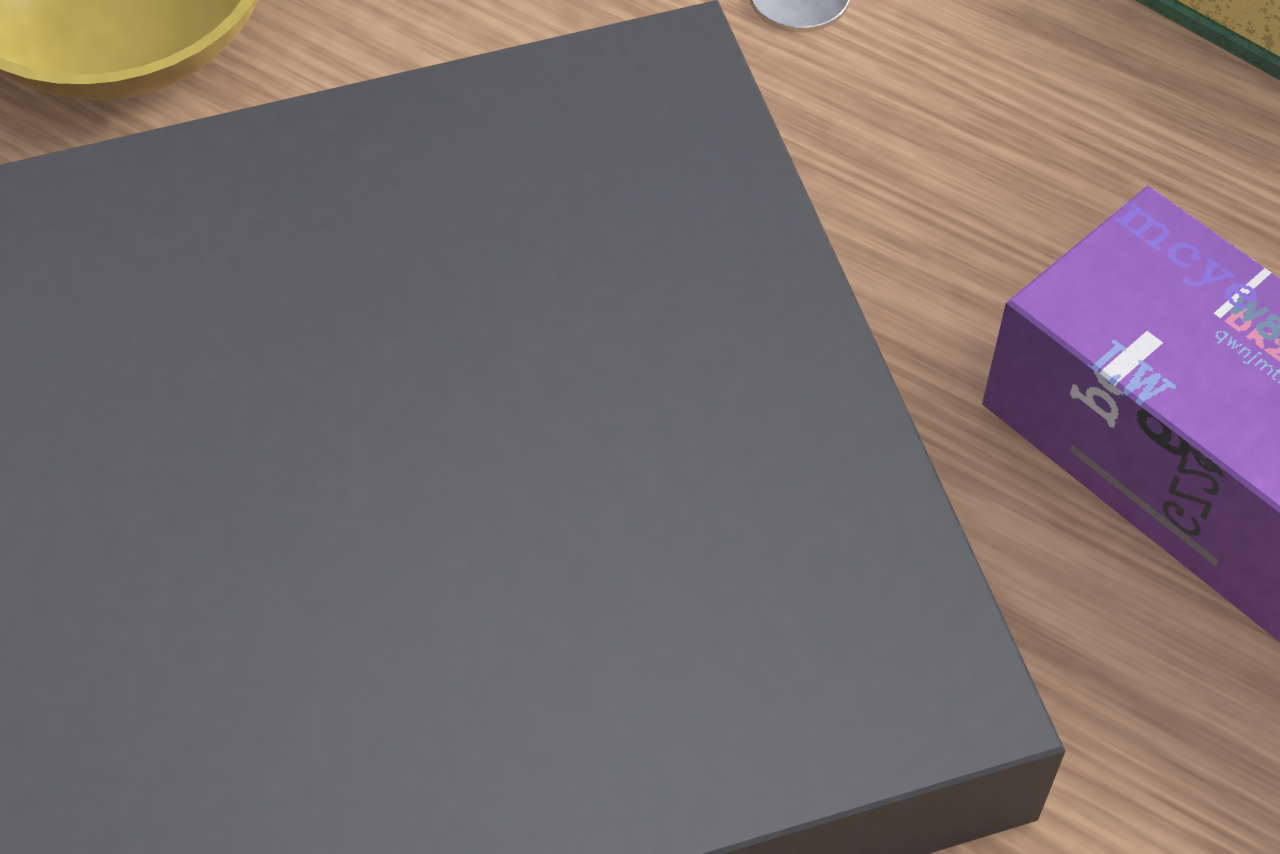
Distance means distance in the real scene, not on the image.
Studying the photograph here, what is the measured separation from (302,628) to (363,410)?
0.05m

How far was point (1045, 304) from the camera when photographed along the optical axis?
16.10 inches

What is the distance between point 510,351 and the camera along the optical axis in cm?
41.0

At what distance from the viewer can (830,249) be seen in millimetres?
423

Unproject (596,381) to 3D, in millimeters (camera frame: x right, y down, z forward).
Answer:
(-9, -9, 405)

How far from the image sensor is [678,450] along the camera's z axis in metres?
0.40

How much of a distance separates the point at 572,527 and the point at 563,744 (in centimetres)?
4.5

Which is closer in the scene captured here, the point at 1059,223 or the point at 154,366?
the point at 154,366

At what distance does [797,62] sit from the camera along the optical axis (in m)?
0.50

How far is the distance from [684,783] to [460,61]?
0.598 feet

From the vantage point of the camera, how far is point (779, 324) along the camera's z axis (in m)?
0.41

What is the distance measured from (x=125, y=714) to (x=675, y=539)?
0.11 metres

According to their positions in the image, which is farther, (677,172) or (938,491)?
(677,172)

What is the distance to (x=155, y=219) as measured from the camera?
0.43 metres

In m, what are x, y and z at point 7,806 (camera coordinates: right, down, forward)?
(-0.112, 0.067, 0.356)

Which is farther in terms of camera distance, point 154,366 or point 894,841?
point 154,366

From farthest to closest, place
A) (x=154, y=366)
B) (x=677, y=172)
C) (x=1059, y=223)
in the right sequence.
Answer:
(x=1059, y=223) > (x=677, y=172) > (x=154, y=366)

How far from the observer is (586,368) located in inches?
16.03

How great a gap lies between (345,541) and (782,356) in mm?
96

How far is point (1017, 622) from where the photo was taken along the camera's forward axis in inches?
16.22

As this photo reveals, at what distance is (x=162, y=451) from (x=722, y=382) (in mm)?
112

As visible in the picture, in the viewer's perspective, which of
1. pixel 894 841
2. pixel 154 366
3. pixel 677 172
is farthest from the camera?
pixel 677 172

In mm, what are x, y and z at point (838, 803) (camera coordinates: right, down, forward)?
(35, 67, 355)
